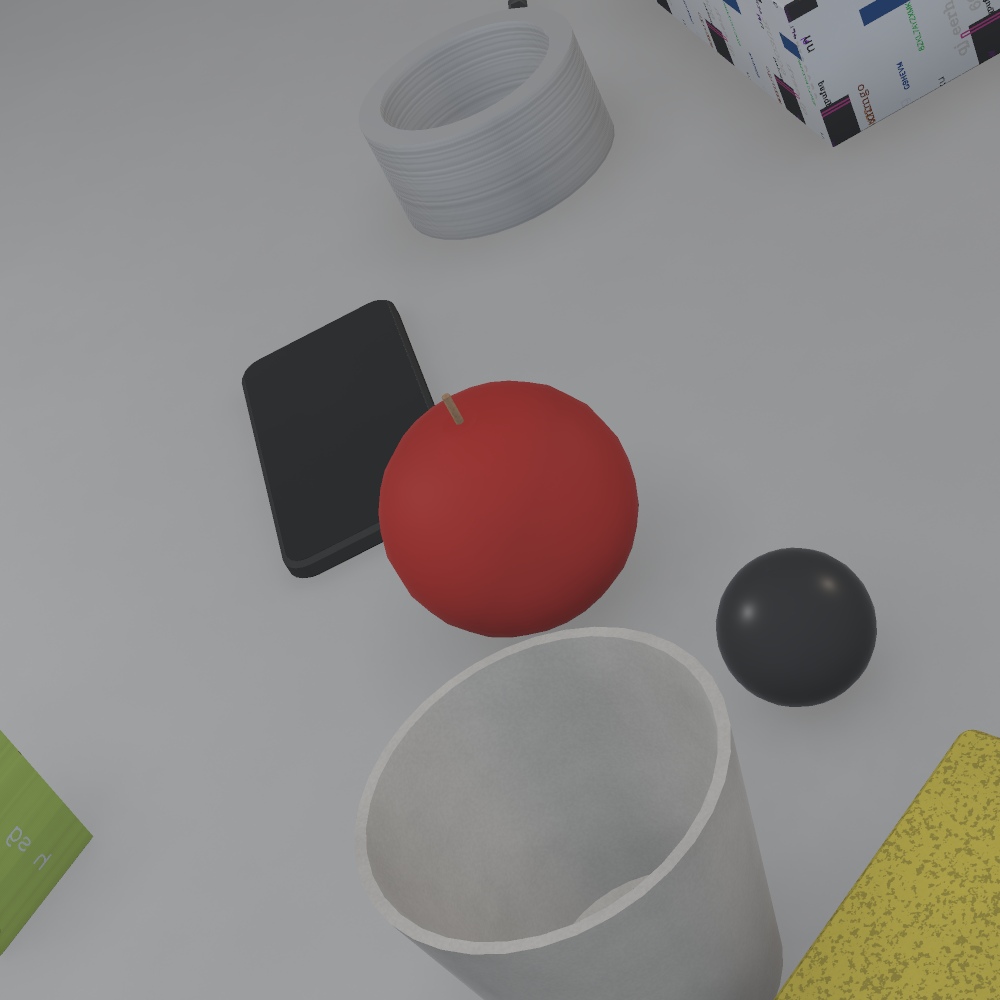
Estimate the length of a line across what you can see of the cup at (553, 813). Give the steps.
Physical size ≈ 9.1 cm
Opposite edges: (357, 813), (750, 813)
Apparent size = 750 - 357 = 393 px
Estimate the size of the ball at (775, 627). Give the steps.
Physical size ≈ 4.2 cm
Opposite edges: (716, 627), (876, 627)
Apparent size = 876 - 716 = 160 px
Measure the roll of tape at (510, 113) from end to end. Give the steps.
Physical size ≈ 9.3 cm
Opposite edges: (386, 176), (590, 74)
Apparent size = √((590 - 386)² + (176 - 74)²) = 228 px
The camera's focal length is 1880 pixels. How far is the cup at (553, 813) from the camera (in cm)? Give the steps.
Distance from the camera = focal length · physical size / apparent size = 1880 · 9.1 / 393 = 43.5 cm
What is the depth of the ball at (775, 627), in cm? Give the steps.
Distance from the camera = focal length · physical size / apparent size = 1880 · 4.2 / 160 = 49.4 cm
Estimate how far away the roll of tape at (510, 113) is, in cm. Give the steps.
Distance from the camera = focal length · physical size / apparent size = 1880 · 9.3 / 228 = 76.7 cm
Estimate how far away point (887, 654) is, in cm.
51.6
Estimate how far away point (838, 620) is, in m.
0.488
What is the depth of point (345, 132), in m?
0.892
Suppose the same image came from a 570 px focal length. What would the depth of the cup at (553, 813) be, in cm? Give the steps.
Distance from the camera = focal length · physical size / apparent size = 570 · 9.1 / 393 = 13.2 cm
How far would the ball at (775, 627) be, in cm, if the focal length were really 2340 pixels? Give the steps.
Distance from the camera = focal length · physical size / apparent size = 2340 · 4.2 / 160 = 61.4 cm
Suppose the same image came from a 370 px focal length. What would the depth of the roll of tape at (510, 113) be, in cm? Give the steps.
Distance from the camera = focal length · physical size / apparent size = 370 · 9.3 / 228 = 15.1 cm
